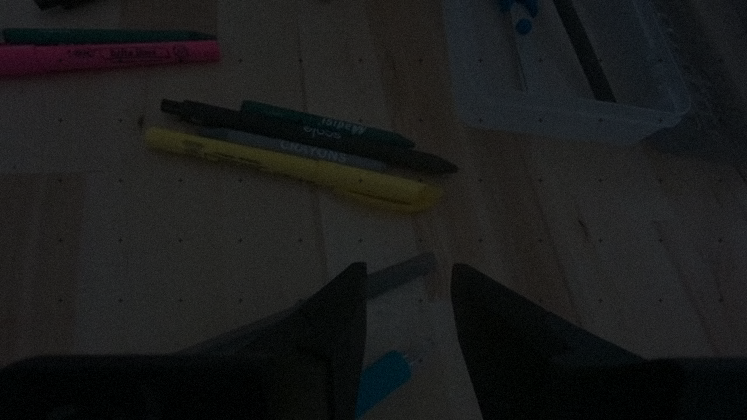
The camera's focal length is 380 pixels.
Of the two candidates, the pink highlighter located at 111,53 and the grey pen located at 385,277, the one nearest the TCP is the grey pen.
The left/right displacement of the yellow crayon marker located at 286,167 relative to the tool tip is 0.052 meters to the left.
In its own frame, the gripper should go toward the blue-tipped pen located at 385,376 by 0.007 meters to the left and 0.056 meters down.
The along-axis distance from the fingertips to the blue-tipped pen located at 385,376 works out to 0.020 meters.
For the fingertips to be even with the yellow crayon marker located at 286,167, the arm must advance 0.074 meters.
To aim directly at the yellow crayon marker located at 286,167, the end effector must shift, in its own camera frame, up.
